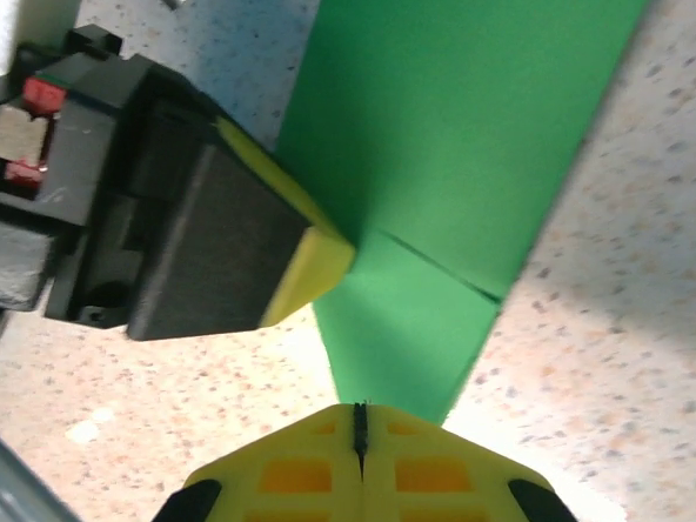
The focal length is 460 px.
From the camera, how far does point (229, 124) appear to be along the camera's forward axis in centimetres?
14.5

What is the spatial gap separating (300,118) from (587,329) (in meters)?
0.118

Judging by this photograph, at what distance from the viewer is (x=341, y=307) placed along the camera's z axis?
0.550 feet

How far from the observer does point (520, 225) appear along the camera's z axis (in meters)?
0.135

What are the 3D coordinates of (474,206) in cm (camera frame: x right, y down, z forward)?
(3.9, -1.7, 14.1)

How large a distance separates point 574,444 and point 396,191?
0.311ft

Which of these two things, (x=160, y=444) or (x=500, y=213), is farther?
(x=160, y=444)

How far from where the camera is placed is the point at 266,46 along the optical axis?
6.77 inches

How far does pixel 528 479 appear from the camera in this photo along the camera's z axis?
0.205 ft

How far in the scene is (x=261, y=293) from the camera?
129mm

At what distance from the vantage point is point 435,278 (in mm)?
148

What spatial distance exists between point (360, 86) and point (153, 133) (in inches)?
2.98

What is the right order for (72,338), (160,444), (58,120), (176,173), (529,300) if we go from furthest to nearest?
(72,338) → (160,444) → (529,300) → (176,173) → (58,120)

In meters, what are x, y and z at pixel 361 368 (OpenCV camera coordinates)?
(0.005, 0.039, 0.166)

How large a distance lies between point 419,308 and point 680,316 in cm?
7.2

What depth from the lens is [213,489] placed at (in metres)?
0.062

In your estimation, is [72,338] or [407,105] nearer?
[407,105]

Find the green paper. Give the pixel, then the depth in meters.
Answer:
(449, 125), 0.142 meters
